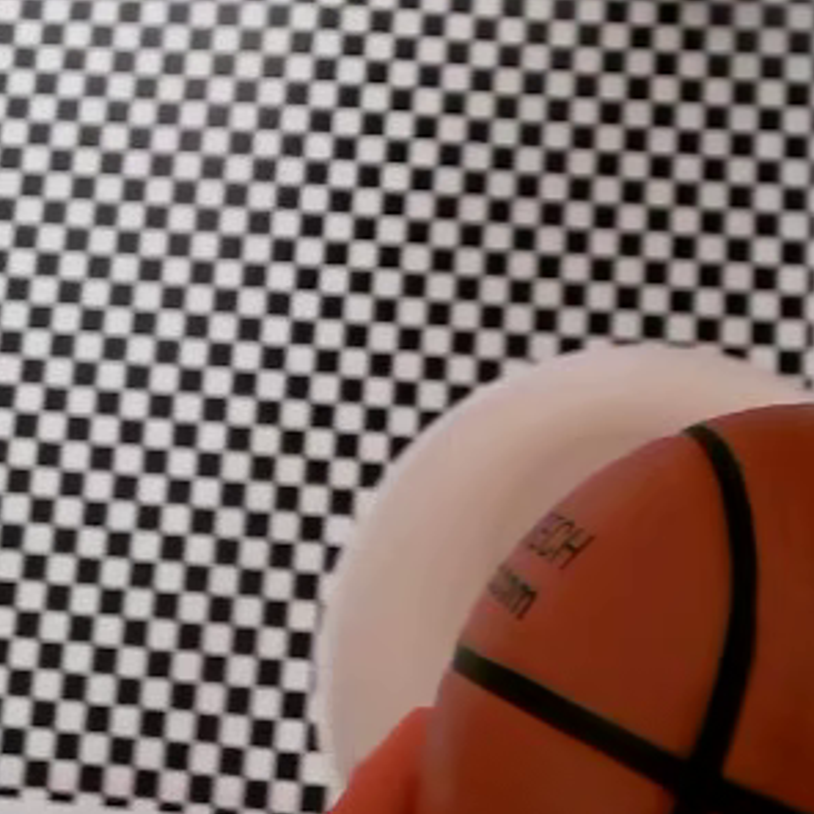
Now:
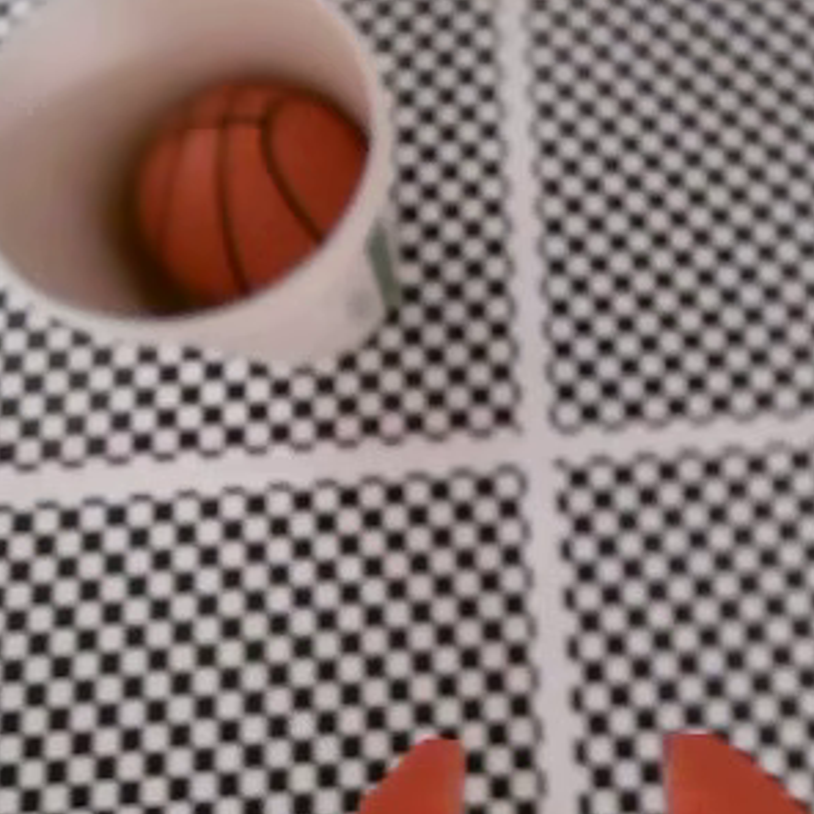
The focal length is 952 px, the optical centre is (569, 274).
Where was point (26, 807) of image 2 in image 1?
out of view
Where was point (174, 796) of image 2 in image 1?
out of view
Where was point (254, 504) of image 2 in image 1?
out of view
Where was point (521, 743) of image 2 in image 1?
out of view
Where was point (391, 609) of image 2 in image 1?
out of view
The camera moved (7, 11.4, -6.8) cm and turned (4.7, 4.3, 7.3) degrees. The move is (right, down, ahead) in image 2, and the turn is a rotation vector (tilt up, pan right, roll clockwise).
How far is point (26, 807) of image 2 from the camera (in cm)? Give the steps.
Same point in image 1: out of view, so can't triangulate
Depth by eye ≈ 25.7 cm
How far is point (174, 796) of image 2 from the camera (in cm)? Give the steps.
Same point in image 1: out of view, so can't triangulate
Depth by eye ≈ 26.0 cm
